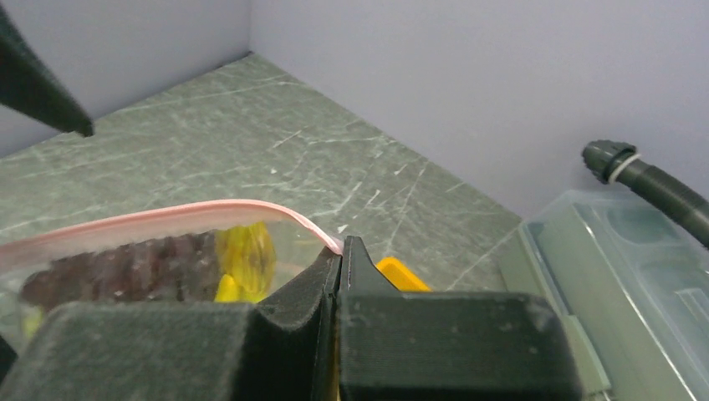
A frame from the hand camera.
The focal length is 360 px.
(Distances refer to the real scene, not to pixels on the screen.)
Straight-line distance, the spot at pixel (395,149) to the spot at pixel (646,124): 45 cm.
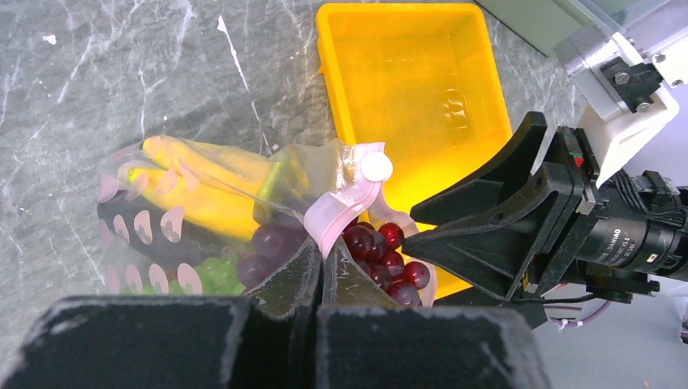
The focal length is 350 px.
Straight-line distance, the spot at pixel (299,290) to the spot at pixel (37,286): 39 cm.
